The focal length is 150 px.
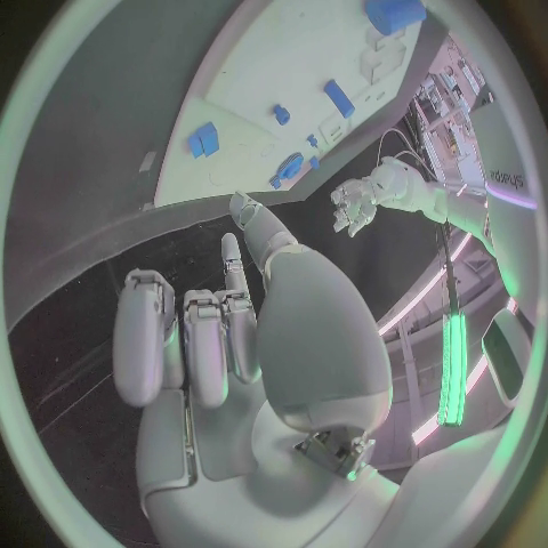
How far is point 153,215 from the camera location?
0.536 ft

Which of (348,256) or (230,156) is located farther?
(348,256)

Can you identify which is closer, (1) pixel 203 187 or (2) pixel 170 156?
(2) pixel 170 156

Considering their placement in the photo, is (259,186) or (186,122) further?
(259,186)

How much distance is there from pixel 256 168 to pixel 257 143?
0.058 meters

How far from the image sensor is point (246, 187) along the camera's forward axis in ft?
0.890

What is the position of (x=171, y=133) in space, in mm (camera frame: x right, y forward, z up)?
(-84, 96, 98)

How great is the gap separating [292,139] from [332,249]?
3.177 feet

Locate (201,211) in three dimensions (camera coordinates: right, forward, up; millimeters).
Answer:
(-117, 246, 87)

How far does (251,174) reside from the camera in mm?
241

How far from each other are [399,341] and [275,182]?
3206mm

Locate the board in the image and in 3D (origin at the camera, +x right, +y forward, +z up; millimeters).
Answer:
(251, 103), at (-14, 101, 117)

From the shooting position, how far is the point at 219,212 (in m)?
0.297

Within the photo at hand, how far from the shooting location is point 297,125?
172 millimetres

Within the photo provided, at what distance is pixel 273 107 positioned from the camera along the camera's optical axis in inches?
4.64

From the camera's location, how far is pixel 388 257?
1.010 m

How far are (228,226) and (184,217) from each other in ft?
2.327

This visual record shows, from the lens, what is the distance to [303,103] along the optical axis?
13.3 centimetres
